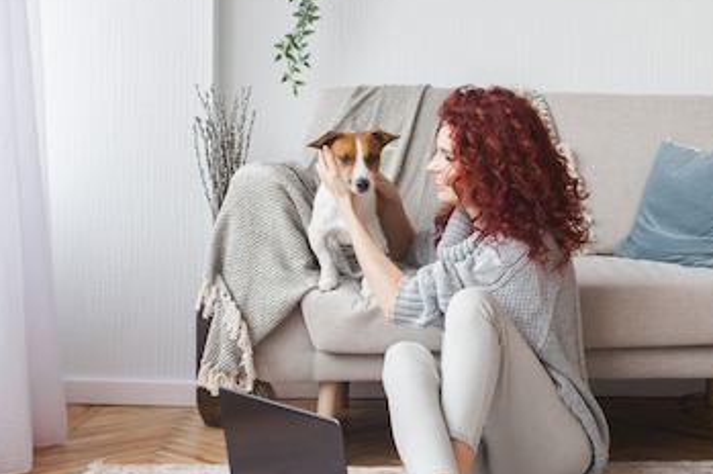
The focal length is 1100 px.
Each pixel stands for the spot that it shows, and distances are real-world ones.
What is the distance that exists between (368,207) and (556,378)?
2.07 ft

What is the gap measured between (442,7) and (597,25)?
47 cm

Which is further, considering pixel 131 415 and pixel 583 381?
pixel 131 415

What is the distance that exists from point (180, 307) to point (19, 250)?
756 millimetres

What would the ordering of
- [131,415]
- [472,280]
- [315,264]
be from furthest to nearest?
1. [131,415]
2. [315,264]
3. [472,280]

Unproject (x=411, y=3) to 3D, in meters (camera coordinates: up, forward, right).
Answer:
(0.70, 3.27, 0.16)

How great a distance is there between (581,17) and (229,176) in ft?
3.78

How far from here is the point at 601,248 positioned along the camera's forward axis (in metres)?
2.91

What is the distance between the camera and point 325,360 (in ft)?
7.92

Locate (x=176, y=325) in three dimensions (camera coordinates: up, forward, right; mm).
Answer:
(-256, 3240, -514)

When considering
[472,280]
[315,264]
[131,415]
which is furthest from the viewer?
[131,415]

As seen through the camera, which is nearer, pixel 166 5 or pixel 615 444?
pixel 615 444

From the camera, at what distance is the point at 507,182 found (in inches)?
73.2

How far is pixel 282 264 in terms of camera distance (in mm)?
2441

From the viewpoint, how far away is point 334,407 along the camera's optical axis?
245 centimetres

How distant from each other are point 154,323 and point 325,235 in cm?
101

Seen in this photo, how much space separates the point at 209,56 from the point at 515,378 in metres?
1.69

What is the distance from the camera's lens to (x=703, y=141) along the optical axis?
297cm

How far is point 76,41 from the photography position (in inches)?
127

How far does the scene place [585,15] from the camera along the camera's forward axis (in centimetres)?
326

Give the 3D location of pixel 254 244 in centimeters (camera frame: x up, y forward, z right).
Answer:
(-2, 247, -22)

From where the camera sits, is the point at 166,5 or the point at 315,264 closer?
the point at 315,264

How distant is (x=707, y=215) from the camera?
8.63 feet
